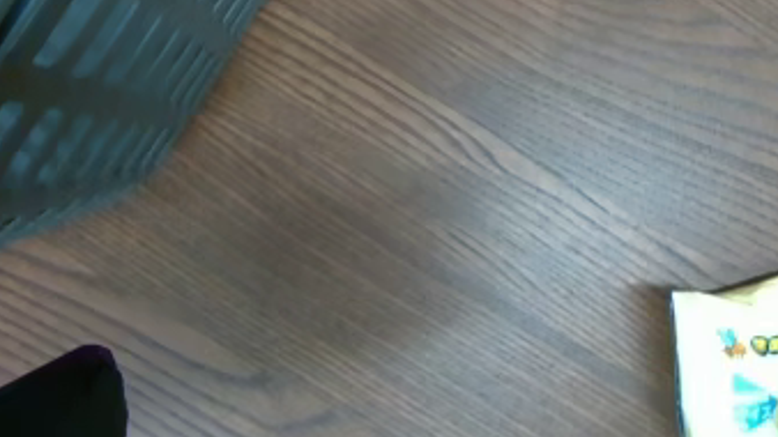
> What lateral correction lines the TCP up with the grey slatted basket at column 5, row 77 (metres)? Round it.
left 0.10 metres
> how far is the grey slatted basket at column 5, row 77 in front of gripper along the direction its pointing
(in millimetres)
around 72 millimetres
